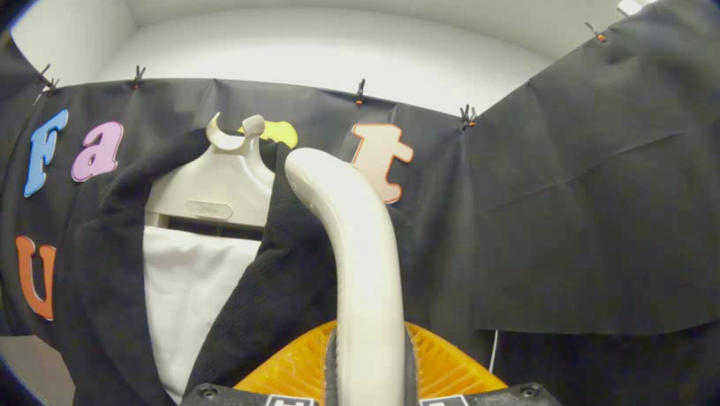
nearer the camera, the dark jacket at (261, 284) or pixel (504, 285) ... The dark jacket at (261, 284).
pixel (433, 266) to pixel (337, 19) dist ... 49.6 inches.
